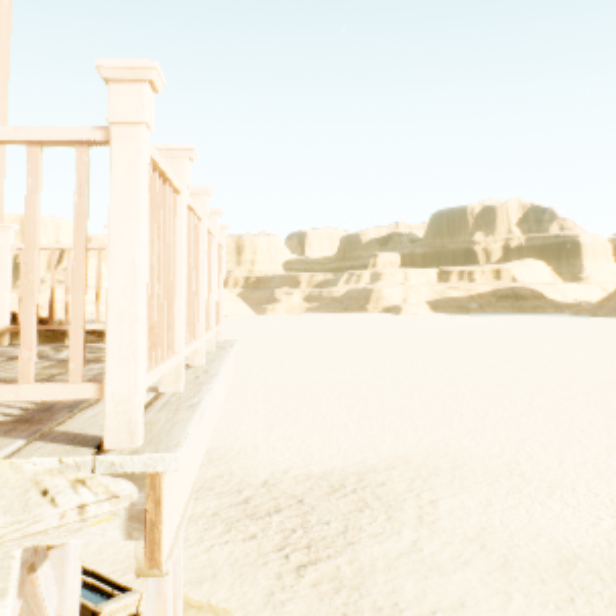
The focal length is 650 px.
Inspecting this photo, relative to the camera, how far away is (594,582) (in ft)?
30.0

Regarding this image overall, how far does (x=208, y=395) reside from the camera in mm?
2715

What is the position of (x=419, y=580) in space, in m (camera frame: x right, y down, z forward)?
(1.52, 3.59, 9.32)

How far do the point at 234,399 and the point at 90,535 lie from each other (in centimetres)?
2361

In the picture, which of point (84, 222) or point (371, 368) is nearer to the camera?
point (84, 222)

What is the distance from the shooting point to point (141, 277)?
179 cm

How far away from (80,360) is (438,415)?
66.1ft

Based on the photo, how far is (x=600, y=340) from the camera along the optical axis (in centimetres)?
5161

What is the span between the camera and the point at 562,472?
14.4 metres

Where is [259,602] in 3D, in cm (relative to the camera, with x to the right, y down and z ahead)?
(-60, 363, 880)

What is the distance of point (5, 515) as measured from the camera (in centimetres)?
149

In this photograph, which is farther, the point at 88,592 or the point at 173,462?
the point at 88,592

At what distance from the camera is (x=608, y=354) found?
131 ft

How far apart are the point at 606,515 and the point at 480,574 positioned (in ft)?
11.7

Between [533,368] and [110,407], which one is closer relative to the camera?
[110,407]

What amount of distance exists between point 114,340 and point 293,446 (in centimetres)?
1590

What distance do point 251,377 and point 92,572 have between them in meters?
23.2

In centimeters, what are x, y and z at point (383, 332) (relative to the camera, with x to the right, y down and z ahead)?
(770, 206, 6694)

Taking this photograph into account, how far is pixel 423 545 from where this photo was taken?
10527mm

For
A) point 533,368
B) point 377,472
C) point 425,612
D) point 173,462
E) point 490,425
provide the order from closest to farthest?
point 173,462
point 425,612
point 377,472
point 490,425
point 533,368

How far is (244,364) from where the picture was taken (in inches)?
1474

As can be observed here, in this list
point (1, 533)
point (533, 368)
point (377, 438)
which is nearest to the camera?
point (1, 533)

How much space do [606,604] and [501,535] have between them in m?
2.44
